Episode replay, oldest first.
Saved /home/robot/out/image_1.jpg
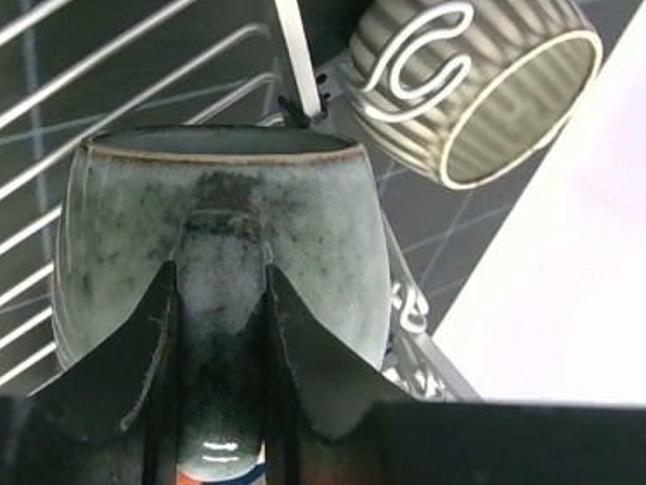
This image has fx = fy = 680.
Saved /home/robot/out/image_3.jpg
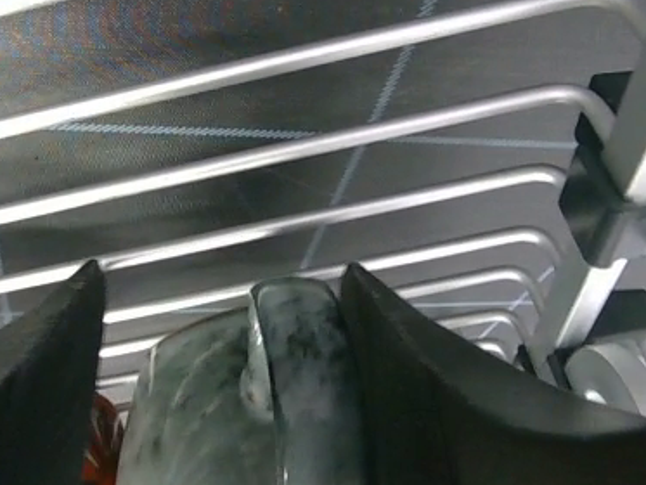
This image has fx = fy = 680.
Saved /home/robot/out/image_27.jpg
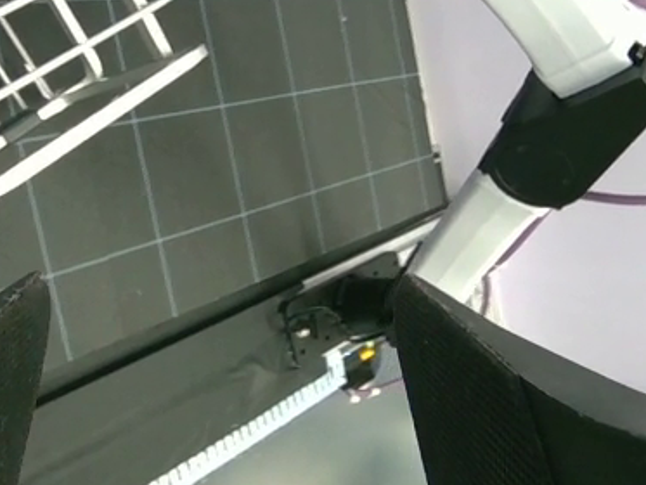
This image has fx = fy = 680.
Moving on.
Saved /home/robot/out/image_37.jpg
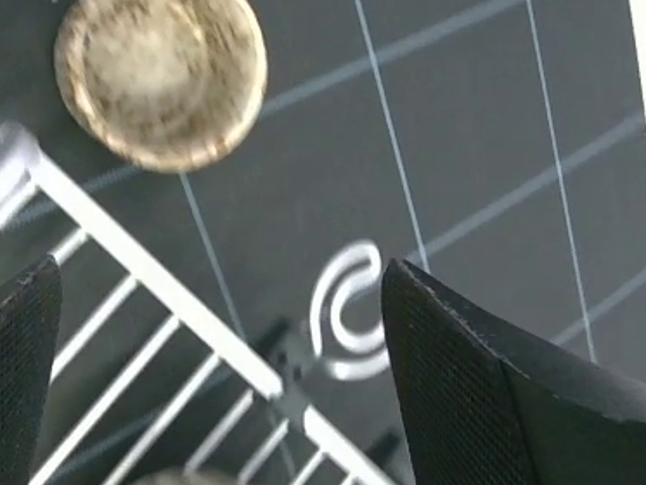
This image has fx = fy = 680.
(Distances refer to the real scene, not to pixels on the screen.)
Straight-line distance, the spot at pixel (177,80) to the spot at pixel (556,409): 21.6 centimeters.
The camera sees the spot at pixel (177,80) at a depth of 26.1 centimeters.
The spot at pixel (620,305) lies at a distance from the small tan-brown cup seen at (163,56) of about 35.2 centimeters.
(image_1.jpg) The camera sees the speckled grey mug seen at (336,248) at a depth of 15.6 centimeters.
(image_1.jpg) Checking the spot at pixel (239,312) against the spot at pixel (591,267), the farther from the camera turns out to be the spot at pixel (591,267).
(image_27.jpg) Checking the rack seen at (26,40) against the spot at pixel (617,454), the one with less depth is the spot at pixel (617,454).
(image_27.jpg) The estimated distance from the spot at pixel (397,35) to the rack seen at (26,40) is 50.3 centimeters.
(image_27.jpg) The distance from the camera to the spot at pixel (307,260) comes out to 74.1 centimeters.
